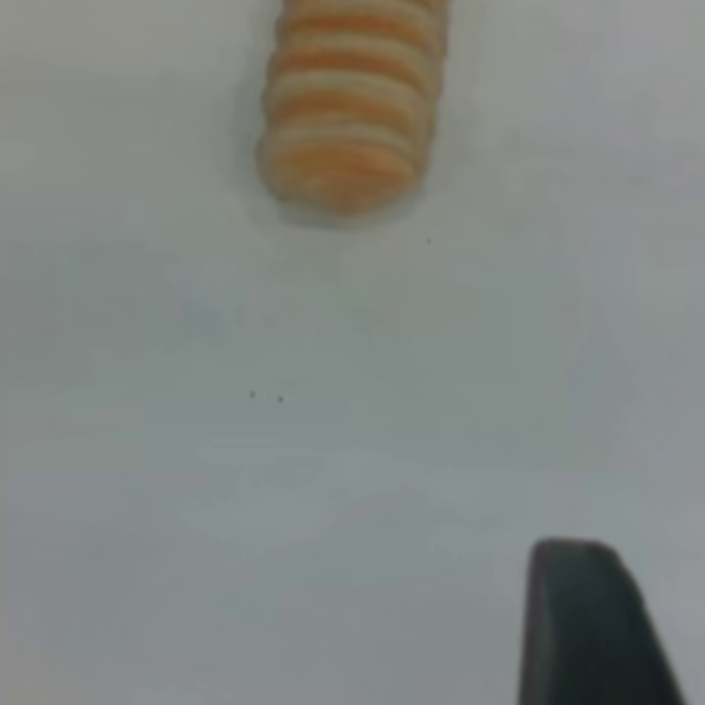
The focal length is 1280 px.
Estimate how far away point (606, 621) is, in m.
0.11
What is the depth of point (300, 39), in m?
0.47
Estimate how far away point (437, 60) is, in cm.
47.9
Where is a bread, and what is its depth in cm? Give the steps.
Location: (355, 68)
Edges: (277, 30), (444, 55)
Size in the image = sqrt((444 - 277)^2 + (55 - 30)^2) = 169 px
Real size ≈ 6.3 cm
Depth = focal length * real size / size in the image = 1280 * 6.3 / 169 = 47.7 cm
